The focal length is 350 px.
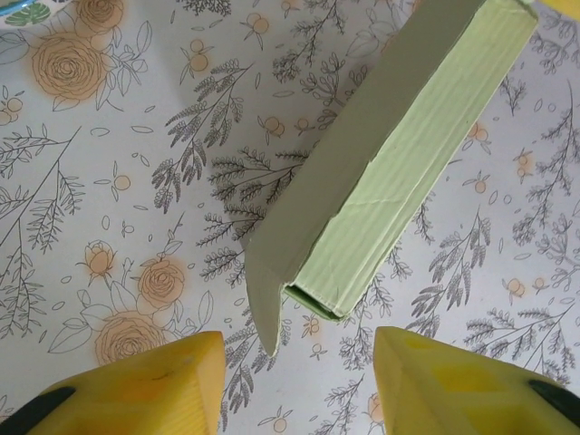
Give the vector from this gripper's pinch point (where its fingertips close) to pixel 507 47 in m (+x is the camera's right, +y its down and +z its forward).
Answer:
(0.081, -0.100, 0.041)

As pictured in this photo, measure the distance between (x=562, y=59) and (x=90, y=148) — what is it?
0.339 metres

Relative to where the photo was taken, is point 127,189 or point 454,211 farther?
point 454,211

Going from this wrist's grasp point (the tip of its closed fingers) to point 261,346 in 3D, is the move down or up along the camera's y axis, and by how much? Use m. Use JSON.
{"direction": "down", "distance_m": 0.046}

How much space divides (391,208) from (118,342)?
17.9 centimetres

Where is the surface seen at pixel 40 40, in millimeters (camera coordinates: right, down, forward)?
(-152, -107, 211)

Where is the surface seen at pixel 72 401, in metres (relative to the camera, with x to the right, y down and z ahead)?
(-0.038, 0.032, 0.060)

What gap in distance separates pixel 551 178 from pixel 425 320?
0.142m

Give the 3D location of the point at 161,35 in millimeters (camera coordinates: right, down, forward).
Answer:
(-83, -115, 221)

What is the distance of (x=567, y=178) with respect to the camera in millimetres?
259

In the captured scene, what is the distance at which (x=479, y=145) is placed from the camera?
250mm

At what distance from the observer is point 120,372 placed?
7.0cm

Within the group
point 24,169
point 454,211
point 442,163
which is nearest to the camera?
point 442,163

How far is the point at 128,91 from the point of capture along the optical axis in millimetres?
217

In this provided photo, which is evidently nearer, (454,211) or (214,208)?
(214,208)

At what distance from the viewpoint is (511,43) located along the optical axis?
0.135m

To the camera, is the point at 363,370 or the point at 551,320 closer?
the point at 363,370

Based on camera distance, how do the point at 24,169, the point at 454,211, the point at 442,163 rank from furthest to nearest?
the point at 454,211
the point at 24,169
the point at 442,163

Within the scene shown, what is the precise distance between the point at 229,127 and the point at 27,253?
0.140m

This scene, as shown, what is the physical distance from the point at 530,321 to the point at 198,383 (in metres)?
0.263

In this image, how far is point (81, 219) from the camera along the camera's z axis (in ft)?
0.685

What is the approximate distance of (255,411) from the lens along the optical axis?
21.8 centimetres

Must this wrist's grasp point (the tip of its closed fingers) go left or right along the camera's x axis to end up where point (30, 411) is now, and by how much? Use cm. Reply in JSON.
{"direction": "left", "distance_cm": 4.5}

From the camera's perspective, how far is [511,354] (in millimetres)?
245

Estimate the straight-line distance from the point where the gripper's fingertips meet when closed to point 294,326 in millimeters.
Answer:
135

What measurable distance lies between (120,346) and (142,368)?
0.161 meters

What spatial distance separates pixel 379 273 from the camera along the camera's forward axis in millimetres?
234
